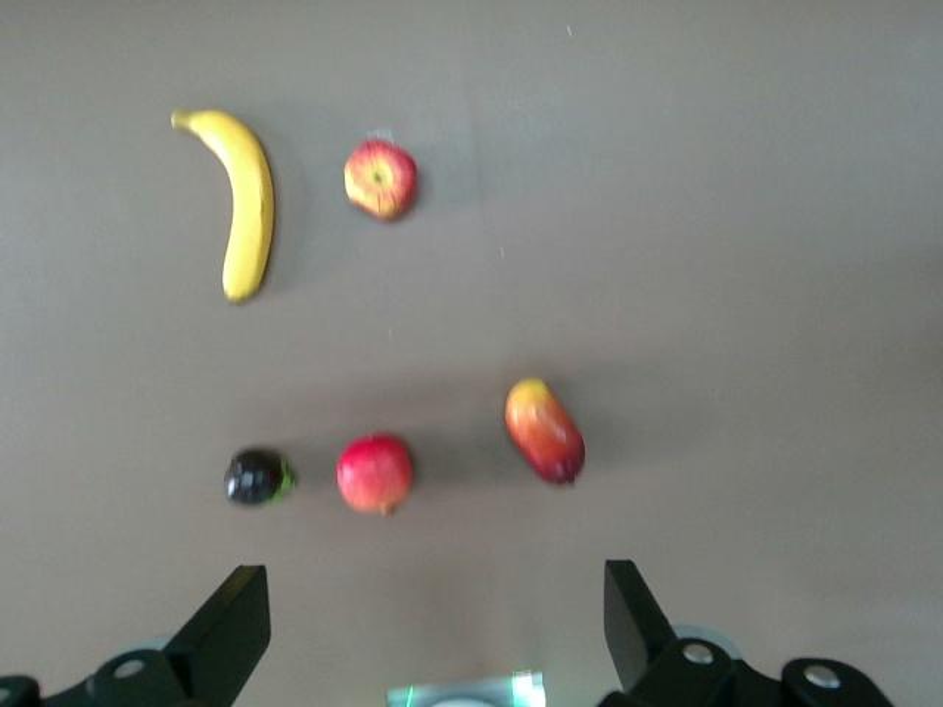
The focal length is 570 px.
Length of the elongated red-yellow fruit seen at 541,427 (longest side)? Round it.
11 cm
More than 15 cm wide: is that true of the elongated red-yellow fruit seen at 541,427?
nope
For a two-finger grasp, how wide is the apple seen at 380,177? Round it.
7 cm
